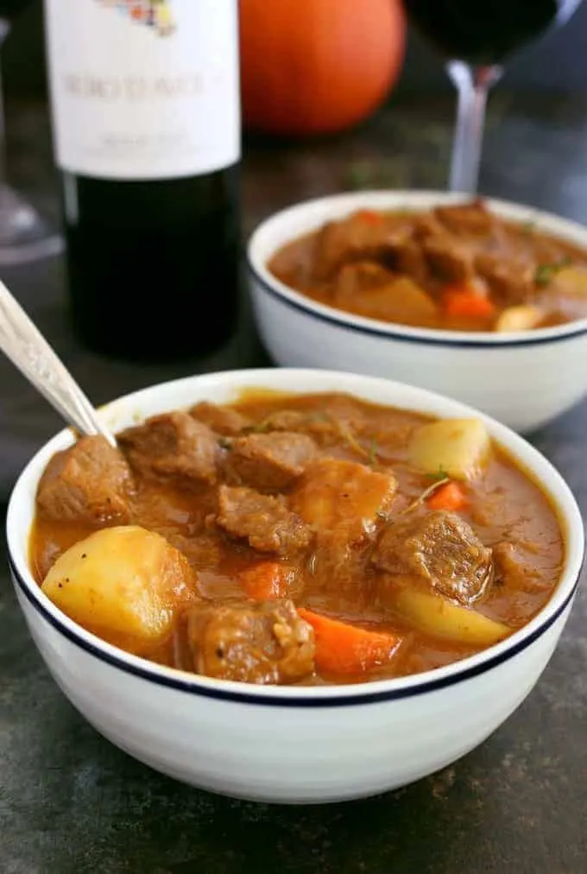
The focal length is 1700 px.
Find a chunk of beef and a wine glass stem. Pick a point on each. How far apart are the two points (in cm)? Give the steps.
Chunk of beef: pixel (249, 642), depth ≈ 41.8 cm
Wine glass stem: pixel (469, 122), depth ≈ 81.1 cm
Gap in the image plane ≈ 22.1 cm
Depth gap = 81.1 − 41.8 = 39.3 cm
Total distance = √(gap in the image plane² + depth gap²) = √(22.1² + 39.3²) = 45.1 cm
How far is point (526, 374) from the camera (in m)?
0.588
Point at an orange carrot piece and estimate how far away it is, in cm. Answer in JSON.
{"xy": [349, 645], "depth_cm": 42.6}
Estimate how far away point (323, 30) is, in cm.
93.5
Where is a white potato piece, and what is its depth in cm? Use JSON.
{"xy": [123, 586], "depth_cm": 43.6}
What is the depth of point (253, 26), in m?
0.929
